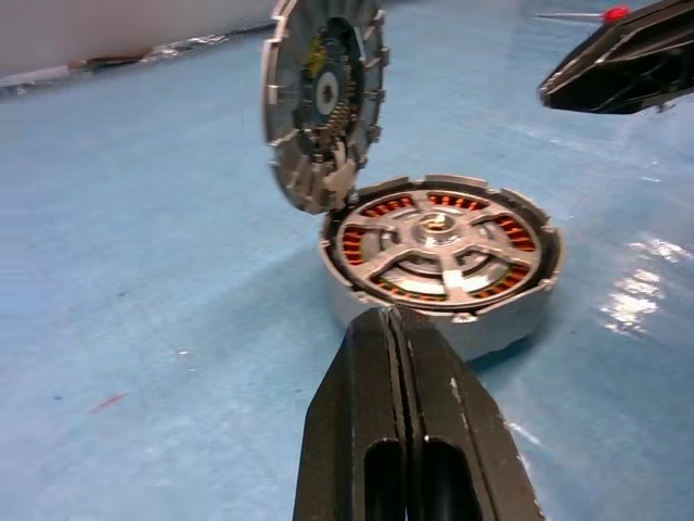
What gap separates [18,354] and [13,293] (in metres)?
0.043

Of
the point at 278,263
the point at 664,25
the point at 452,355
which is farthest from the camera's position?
the point at 278,263

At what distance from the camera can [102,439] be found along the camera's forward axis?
0.510 feet

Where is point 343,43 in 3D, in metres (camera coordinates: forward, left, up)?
(0.147, 0.002, 0.076)

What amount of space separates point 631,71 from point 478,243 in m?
0.075

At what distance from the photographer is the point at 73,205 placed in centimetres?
26.3

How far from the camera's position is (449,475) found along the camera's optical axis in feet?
0.200

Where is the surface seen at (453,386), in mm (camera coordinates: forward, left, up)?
(71, -17, -20)

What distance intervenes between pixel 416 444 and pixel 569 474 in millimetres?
104

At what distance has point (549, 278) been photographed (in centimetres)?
15.8

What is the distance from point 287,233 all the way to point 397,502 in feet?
0.639

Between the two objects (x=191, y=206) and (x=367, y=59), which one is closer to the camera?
(x=367, y=59)

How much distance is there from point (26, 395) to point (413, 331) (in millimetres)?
168

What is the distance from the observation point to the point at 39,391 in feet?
0.555

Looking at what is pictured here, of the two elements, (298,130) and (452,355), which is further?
(298,130)

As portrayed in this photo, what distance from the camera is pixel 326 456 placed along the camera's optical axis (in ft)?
0.205

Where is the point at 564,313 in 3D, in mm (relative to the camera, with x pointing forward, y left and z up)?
(188, -95, -21)

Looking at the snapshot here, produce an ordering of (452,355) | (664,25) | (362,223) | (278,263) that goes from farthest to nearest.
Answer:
1. (278,263)
2. (362,223)
3. (664,25)
4. (452,355)

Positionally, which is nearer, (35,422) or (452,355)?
(452,355)

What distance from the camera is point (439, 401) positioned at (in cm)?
6.7

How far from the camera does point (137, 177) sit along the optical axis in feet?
0.952

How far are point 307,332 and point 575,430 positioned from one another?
0.357ft

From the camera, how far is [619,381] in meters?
0.162
